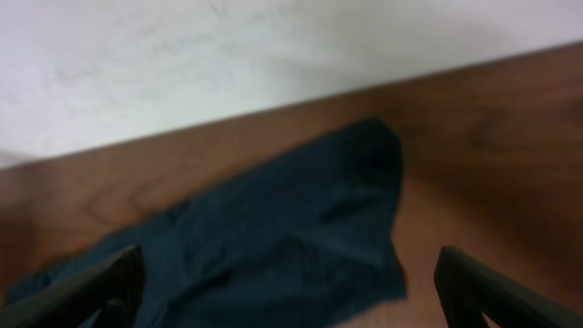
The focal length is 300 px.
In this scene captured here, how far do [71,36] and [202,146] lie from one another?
0.618 ft

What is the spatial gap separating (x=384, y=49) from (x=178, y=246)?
33.3 cm

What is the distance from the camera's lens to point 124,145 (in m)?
0.465

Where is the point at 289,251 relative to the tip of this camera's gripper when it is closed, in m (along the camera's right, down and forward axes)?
(0.001, 0.063, 0.229)

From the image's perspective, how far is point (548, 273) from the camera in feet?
0.815

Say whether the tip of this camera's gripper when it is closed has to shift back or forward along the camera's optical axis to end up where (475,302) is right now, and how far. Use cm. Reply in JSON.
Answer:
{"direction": "back", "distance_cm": 2.0}

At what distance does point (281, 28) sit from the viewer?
0.280 m

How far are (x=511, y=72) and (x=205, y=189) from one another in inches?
15.04

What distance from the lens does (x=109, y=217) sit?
422 millimetres

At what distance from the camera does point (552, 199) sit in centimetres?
26.6

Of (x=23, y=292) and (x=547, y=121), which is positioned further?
(x=23, y=292)

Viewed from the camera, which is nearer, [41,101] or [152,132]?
[41,101]

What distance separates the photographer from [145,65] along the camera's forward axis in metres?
0.316

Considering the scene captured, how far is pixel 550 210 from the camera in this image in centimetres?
26.3

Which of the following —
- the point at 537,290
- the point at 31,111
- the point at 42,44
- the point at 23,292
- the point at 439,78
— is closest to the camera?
the point at 537,290

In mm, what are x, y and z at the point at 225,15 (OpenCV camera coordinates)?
(-57, -132, 265)

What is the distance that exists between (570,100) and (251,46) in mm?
321

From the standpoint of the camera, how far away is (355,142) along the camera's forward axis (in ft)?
1.128

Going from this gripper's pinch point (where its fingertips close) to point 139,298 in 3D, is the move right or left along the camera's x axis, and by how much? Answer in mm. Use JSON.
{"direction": "left", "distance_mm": 46}

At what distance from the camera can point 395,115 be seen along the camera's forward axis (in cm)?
34.1

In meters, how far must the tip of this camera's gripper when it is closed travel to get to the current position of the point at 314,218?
0.236

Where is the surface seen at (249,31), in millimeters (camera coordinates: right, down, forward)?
(-38, -125, 282)

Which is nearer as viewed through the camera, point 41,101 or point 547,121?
point 547,121

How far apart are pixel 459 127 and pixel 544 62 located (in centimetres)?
11.2

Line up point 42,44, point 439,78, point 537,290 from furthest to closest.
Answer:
point 439,78 > point 42,44 > point 537,290

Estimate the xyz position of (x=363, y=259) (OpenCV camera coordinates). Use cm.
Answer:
(7.5, 9.8, 29.8)

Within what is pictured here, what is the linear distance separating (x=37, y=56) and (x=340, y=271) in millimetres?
378
